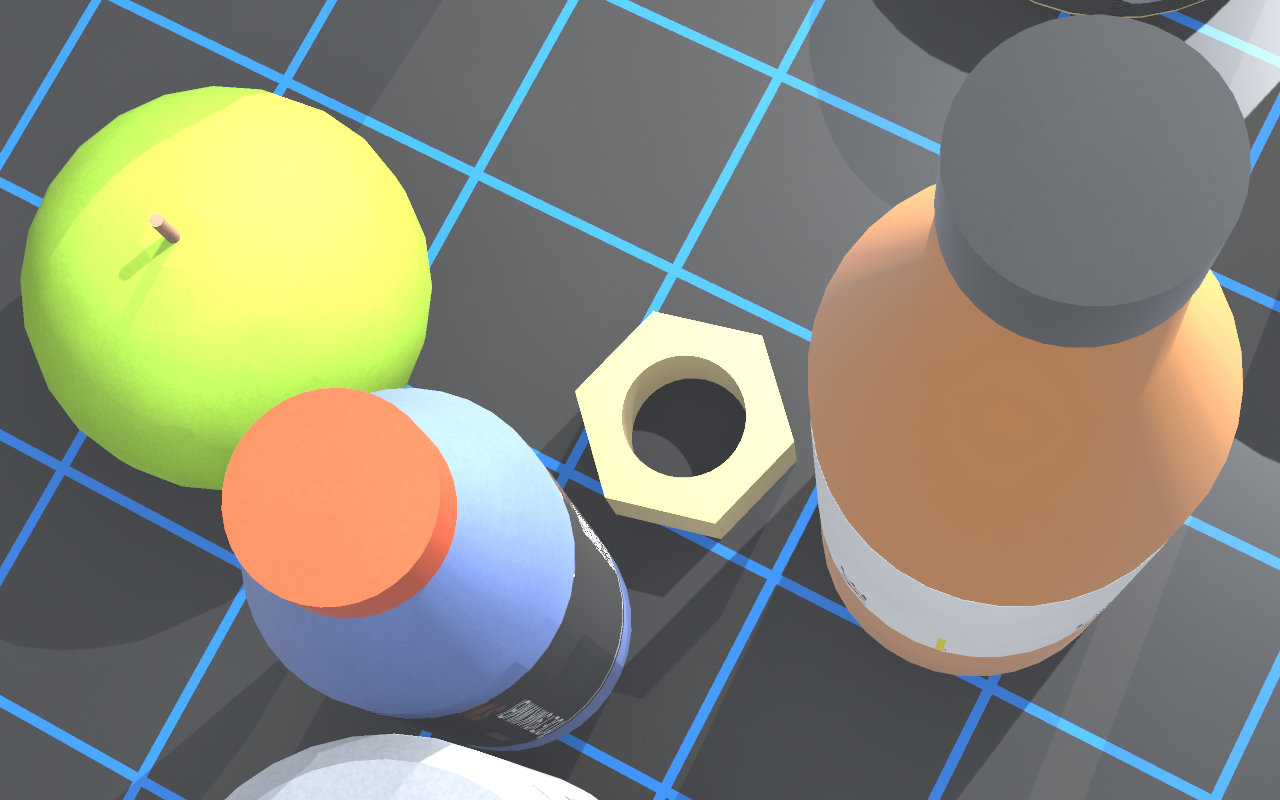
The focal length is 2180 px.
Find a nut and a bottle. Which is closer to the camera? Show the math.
Nut: at (660, 365), depth ≈ 43.5 cm
Bottle: at (424, 566), depth ≈ 29.6 cm
Comparison: 29.6 < 43.5
Answer: bottle
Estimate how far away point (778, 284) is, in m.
0.453
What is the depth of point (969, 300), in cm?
23.3
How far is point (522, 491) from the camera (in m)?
0.330
